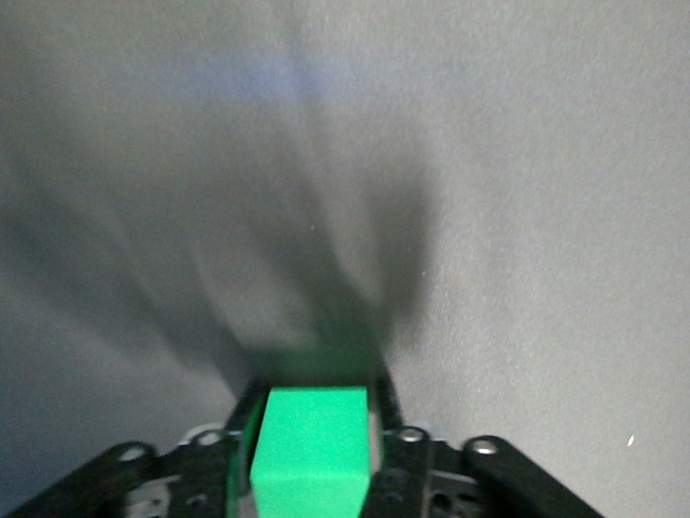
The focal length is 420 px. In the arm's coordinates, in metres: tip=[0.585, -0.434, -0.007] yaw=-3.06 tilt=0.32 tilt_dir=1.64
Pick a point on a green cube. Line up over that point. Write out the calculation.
Green cube: at (309, 468)
Spot straight below the gripper: (322, 421)
Error right in the image ≈ 0.001 m
Error up in the image ≈ 0.024 m, after correcting for the viewing angle (in raw pixels, the point is below the landing spot)
Image right, in the arm's axes = (cos(yaw), sin(yaw)) = (cos(-3.06), sin(-3.06)) = (-0.997, -0.082)
Image up, in the arm's axes = (-sin(yaw), cos(yaw)) = (0.082, -0.997)
Move = error right × image right + error up × image up = 0.001 × (-0.997, -0.082) + 0.024 × (0.082, -0.997) = (0.001, -0.024) m
Target = tip + move = (0.585, -0.434) + (0.001, -0.024) = (0.586, -0.458) m
Length of the move = √(0.001² + (-0.024)²) = 0.024 m
Lined up to begin with (within 0.02 m)? 0.024 ≥ 0.02, so no
